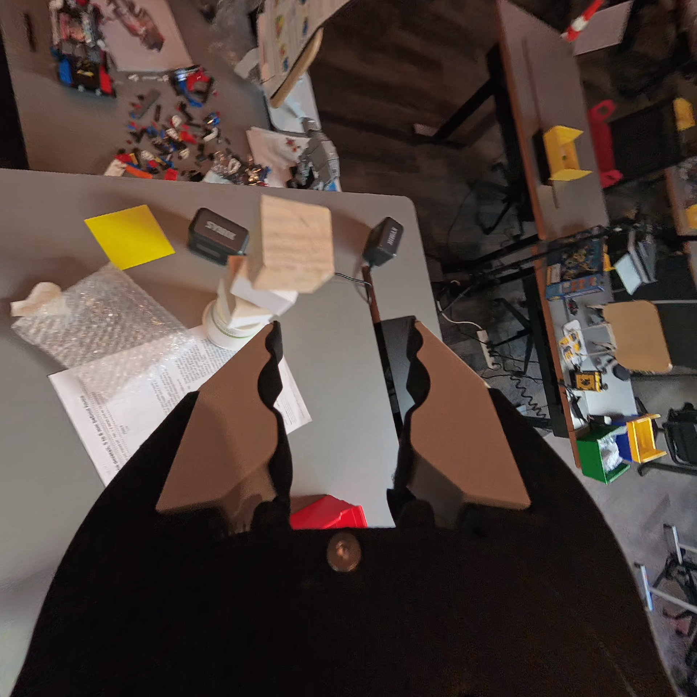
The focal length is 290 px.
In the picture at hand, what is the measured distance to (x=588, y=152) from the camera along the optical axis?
173.3 centimetres

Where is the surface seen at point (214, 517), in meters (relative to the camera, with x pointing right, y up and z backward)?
(-0.028, -0.035, -0.060)

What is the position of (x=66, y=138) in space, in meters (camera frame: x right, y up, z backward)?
(-0.661, 0.491, -0.685)

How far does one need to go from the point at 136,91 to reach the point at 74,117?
0.549ft

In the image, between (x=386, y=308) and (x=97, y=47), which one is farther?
(x=97, y=47)

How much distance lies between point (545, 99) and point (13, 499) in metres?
2.411

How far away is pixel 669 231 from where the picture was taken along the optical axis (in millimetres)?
4204

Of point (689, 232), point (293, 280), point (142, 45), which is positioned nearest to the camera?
point (293, 280)

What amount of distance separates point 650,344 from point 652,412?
3392mm

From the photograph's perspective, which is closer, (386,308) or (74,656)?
(74,656)

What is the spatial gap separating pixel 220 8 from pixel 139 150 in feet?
1.701

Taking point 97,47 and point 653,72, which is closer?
point 97,47

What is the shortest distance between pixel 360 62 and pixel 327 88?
15.58 inches

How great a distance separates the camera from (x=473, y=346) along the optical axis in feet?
7.272

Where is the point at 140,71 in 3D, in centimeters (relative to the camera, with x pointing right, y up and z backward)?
(-54.5, 72.6, -76.7)

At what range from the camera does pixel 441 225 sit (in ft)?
7.170

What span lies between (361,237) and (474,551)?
0.609 meters

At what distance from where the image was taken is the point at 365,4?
2.033 metres

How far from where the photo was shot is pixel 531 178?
4.715 ft

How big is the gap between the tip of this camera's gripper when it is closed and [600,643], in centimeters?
13.0

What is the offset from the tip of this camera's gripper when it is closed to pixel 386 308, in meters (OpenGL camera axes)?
(0.082, 0.070, -0.459)

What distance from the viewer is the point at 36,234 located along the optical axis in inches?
14.57

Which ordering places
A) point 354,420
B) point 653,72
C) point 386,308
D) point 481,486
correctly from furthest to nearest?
point 653,72
point 386,308
point 354,420
point 481,486

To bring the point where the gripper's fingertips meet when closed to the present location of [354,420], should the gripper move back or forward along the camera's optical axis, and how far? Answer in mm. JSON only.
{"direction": "forward", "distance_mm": 398}

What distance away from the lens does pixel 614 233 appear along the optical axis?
123.3 cm

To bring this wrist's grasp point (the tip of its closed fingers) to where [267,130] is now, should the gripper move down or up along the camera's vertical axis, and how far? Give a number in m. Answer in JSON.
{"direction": "up", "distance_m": 0.669}

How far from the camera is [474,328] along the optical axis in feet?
7.362
